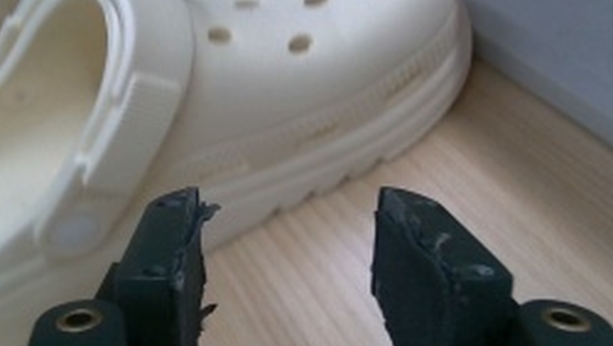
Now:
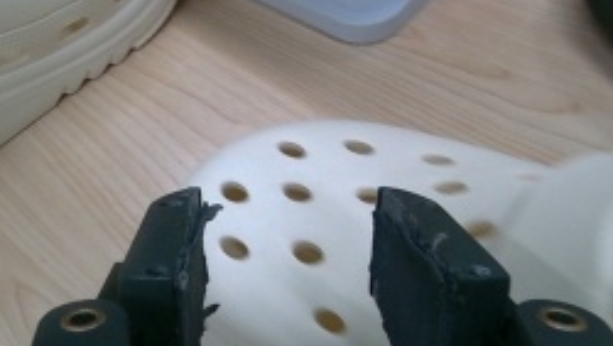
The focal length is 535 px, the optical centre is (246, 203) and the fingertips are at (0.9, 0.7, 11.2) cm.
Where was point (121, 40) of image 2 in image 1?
[372, 151]
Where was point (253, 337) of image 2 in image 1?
out of view
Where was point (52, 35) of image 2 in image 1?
[289, 142]
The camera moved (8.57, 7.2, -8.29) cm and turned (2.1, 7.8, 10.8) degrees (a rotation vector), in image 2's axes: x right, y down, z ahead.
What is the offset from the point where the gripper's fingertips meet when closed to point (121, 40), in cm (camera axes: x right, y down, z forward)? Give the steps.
Same point in image 1: (372, 151)
Lens distortion: small
Without the rotation = (372, 151) rotated by (-2.1, -7.8, -10.8) degrees = (287, 156)
Parallax in x = 287 - 121 = 166 px
Pixels from centre = 287 - 246 = 41 px
Depth = (focal length · move right - pixels from centre · move ahead) / parallax = (535 · 8.57 - 41 · (-8.29)) / 166 = (4584.95 - (-339.89)) / 166 = 4924.84 / 166 = 29.7 cm
Right of the camera = (x - centre x) · depth / focal length = (121 - 246) · 29.7 / 535 = -6.9 cm
Down from the camera = (y - centre y) · depth / focal length = (40 - 203) · 29.7 / 535 = -9.0 cm
Offset = (right, down, depth) - fingertips = (-6.9, -9.0, 29.7) - (0.9, 0.7, 11.2) = (-7.8, -9.7, 18.5) cm
Between the fingers? no
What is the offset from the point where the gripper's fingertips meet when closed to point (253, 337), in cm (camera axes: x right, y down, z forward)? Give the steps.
Same point in image 1: out of view, so can't triangulate
Depth ≈ 16.0 cm
Right of the camera = (x - centre x) · depth / focal length = (253 - 246) · 16.0 / 535 = 0.2 cm
Down from the camera = (y - centre y) · depth / focal length = (337 - 203) · 16.0 / 535 = 4.0 cm
Offset = (right, down, depth) - fingertips = (0.2, 4.0, 16.0) - (0.9, 0.7, 11.2) = (-0.7, 3.3, 4.8) cm
Between the fingers? no
